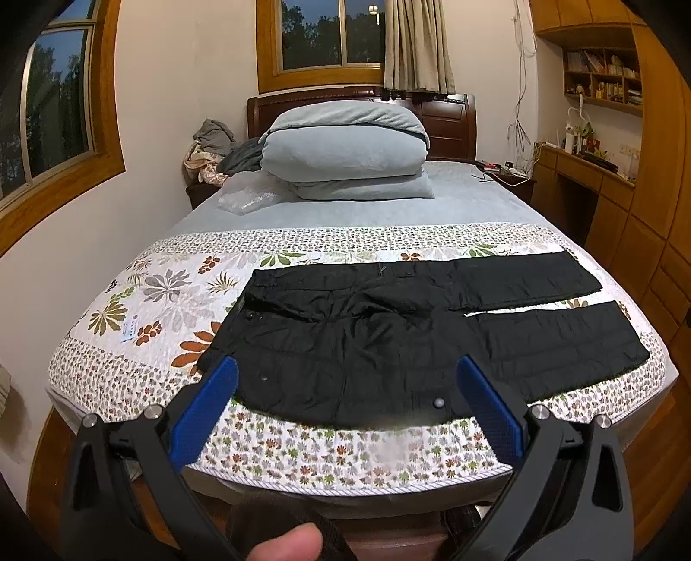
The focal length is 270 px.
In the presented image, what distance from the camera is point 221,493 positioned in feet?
0.882

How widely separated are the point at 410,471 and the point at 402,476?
12 millimetres

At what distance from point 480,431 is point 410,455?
10.8cm

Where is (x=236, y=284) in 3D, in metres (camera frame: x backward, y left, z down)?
(-0.628, 0.281, -0.001)

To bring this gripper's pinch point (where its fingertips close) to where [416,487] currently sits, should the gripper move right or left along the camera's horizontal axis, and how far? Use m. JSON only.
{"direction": "right", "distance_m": 0.085}

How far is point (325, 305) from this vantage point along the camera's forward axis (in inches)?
20.37

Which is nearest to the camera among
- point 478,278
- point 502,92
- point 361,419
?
point 361,419

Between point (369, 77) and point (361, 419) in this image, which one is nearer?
point (361, 419)

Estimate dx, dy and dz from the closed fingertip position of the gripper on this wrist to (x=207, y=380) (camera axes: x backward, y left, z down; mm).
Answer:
(42, 55, 3)

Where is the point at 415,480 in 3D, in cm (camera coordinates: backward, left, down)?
(-25.9, -8.5, 24.7)

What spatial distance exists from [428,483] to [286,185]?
4.032 feet

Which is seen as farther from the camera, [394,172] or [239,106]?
[239,106]

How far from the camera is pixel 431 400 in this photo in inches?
13.17

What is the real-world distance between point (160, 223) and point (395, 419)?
73.93 inches

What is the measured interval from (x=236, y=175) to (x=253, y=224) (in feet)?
1.931

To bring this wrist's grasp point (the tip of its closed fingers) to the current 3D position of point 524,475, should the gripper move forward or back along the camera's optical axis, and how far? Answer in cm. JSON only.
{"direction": "back", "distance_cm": 8.7}

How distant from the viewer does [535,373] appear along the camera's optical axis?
34.6cm

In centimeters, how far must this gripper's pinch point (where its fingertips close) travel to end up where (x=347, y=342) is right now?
29.6

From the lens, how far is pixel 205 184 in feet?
5.584

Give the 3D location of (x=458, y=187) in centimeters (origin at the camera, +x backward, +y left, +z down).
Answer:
(-124.9, -58.6, -51.6)

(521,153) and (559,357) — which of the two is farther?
(521,153)

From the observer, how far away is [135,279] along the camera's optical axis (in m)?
0.618

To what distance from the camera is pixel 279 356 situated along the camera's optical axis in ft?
1.327

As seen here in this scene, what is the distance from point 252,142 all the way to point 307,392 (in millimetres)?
1938

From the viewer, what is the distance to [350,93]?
1662 millimetres

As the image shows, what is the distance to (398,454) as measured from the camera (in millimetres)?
291

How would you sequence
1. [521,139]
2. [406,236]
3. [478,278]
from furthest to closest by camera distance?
1. [521,139]
2. [406,236]
3. [478,278]
